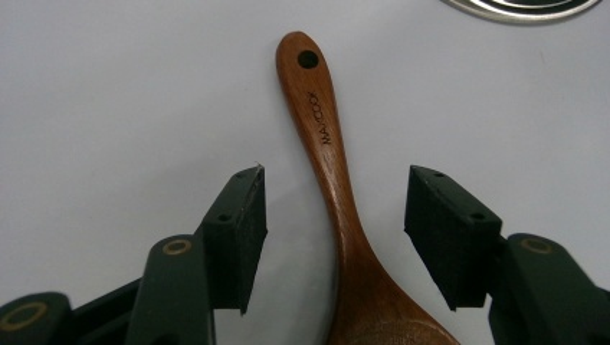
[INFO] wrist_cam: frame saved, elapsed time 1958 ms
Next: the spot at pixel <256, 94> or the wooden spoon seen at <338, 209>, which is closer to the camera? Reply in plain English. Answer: The closer one is the wooden spoon seen at <338, 209>.
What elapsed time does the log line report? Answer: The log line reports an elapsed time of 1958 ms.
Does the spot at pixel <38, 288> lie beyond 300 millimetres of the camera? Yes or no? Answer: no
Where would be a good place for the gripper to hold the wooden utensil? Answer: Around the middle of its handle.
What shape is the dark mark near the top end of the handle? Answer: It is round.
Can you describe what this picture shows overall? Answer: A brown wooden utensil lies on a plain pale surface, between the two dark jaws of a gripper. Its wide end runs out of the bottom of the picture, and part of a shiny round metal object shows in the top right corner.
